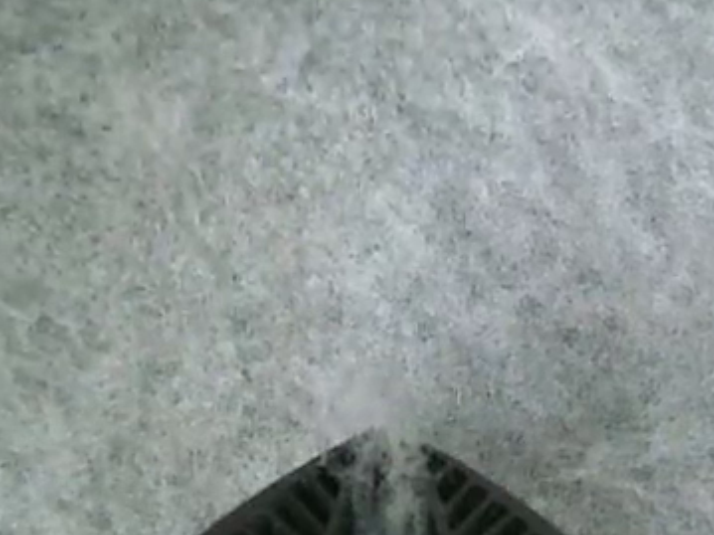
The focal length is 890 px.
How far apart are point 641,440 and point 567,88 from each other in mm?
81

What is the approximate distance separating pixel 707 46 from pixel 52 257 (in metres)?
0.159

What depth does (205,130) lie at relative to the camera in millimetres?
176

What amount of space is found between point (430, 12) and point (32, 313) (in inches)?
4.06

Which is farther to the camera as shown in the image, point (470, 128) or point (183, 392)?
point (470, 128)

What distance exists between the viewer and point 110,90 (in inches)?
6.83

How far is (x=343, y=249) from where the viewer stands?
0.175 meters

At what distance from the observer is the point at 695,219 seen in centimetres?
20.0

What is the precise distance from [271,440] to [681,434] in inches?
3.38

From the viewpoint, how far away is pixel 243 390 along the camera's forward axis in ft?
0.530

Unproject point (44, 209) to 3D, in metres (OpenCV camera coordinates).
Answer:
(-0.053, -0.010, 0.163)

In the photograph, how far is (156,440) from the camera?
15.5 centimetres

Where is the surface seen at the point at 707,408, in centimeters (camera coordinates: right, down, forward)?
(7.5, 3.0, 18.5)

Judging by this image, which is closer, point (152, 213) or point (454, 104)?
point (152, 213)

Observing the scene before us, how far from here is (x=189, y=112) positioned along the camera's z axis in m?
0.176

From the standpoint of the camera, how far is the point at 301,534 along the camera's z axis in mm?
118

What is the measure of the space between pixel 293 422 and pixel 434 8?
0.318 feet

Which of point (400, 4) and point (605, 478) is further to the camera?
point (400, 4)

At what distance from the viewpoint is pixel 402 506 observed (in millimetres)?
139

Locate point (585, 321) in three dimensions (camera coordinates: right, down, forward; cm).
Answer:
(4.8, 1.1, 18.4)

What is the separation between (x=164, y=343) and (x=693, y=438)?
0.357 ft
